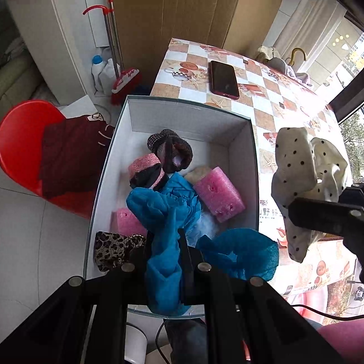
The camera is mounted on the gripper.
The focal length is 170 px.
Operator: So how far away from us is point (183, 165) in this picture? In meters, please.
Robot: It's roughly 0.284 meters from the lens.
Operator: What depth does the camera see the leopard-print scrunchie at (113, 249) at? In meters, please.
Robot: It's roughly 0.188 meters from the lens.
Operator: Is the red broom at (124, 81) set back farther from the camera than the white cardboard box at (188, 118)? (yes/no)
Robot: Yes.
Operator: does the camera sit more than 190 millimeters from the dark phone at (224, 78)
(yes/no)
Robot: Yes.
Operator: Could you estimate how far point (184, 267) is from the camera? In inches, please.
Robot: Point (184, 267) sits about 3.1 inches away.
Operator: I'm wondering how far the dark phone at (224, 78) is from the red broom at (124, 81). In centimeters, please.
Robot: roughly 64.6 centimeters
